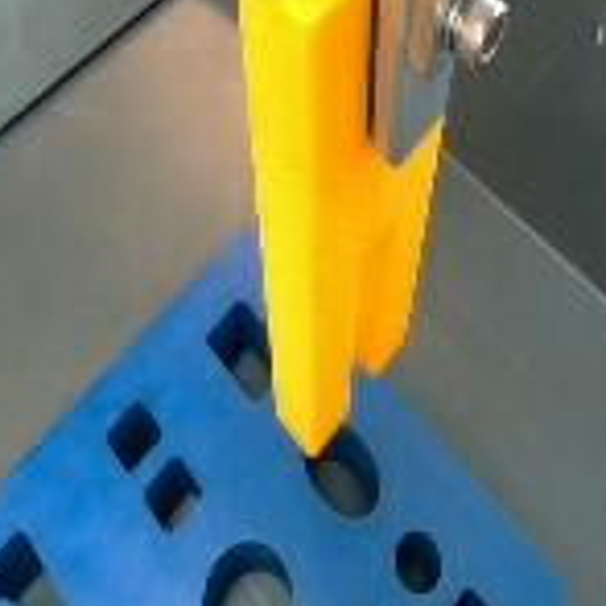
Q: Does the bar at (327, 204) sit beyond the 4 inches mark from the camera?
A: yes
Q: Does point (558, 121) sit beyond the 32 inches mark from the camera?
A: no
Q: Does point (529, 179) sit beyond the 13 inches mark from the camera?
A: yes
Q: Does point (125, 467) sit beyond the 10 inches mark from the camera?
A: yes
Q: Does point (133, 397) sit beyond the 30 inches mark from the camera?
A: no
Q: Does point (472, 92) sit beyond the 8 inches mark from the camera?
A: yes
